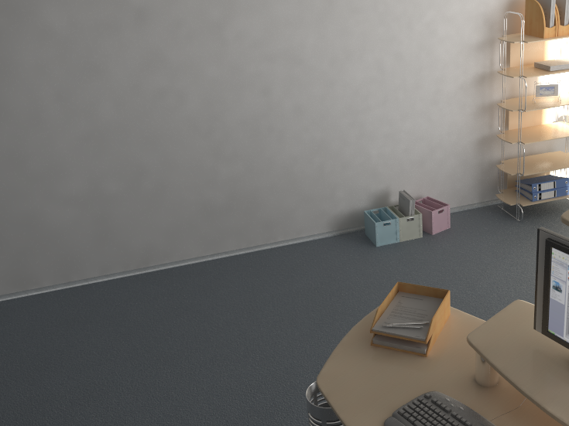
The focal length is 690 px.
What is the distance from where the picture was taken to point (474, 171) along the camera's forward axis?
213 inches

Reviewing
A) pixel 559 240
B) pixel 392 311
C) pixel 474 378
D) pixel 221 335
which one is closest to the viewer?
pixel 559 240

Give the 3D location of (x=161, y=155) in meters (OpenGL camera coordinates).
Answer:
(-0.85, 0.40, -4.78)

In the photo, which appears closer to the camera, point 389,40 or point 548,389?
point 548,389

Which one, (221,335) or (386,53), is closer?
(221,335)

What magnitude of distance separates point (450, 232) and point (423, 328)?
8.75 feet

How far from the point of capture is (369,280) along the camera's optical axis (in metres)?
4.60

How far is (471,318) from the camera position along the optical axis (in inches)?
108

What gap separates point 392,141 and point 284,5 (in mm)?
1310

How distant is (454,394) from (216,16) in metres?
3.08

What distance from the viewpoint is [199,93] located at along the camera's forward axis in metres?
4.68

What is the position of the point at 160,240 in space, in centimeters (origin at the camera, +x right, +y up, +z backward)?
(-88, -19, -500)

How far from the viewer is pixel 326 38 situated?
4.73m

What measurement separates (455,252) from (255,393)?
193cm

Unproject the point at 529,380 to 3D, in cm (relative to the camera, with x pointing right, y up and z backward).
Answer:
(76, -52, -212)

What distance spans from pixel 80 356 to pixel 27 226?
1106mm

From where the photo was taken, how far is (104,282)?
16.3 ft

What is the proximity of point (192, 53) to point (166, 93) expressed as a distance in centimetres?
32

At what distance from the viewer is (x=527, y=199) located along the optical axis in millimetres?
5230

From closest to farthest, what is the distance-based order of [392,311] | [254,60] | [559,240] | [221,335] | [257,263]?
[559,240], [392,311], [221,335], [254,60], [257,263]

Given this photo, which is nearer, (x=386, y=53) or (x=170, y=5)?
(x=170, y=5)

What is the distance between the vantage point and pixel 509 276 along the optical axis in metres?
4.45

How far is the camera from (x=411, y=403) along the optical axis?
2287 millimetres
